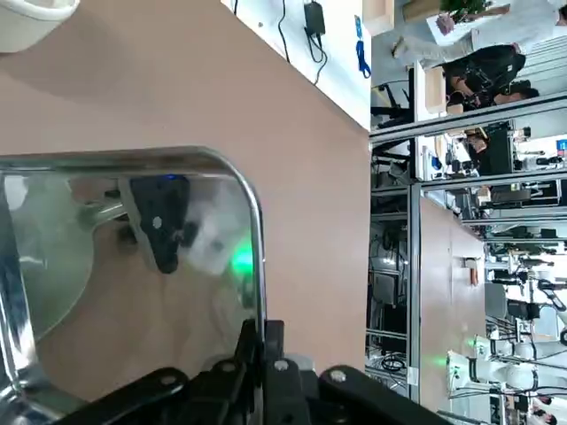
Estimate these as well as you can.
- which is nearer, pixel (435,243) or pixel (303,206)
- Pixel (303,206).
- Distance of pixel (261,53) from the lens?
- Approximately 79.2 cm.
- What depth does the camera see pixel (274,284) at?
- Approximately 78.1 cm.
